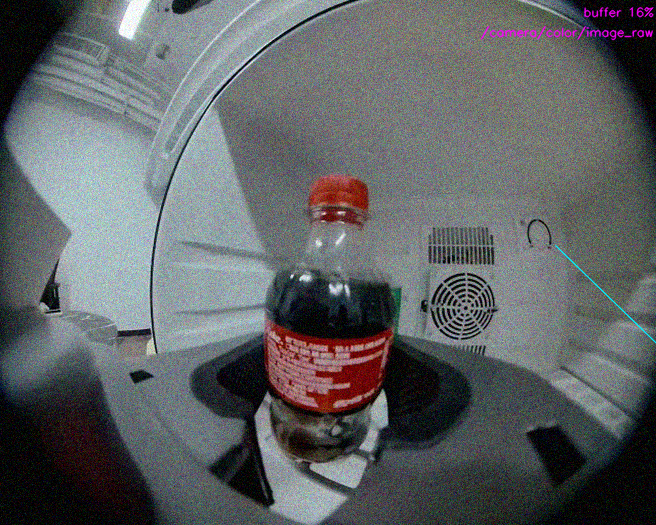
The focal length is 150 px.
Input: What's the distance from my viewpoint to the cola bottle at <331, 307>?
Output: Approximately 5.1cm.
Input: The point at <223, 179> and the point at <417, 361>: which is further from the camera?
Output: The point at <223, 179>.
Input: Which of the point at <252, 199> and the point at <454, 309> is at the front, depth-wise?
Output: The point at <252, 199>.
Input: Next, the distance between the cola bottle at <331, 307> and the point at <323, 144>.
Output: Approximately 12.1cm.
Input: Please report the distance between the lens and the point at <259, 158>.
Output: Approximately 10.1cm.
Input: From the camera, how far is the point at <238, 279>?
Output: Approximately 9.7cm.
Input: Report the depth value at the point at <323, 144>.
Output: Approximately 10.7cm.
